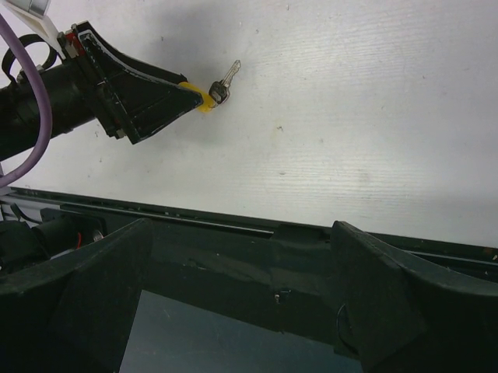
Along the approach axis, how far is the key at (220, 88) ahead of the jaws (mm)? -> 226 mm
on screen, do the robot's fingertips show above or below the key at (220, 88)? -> below
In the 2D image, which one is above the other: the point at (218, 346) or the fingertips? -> the fingertips
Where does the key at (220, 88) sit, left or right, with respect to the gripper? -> left
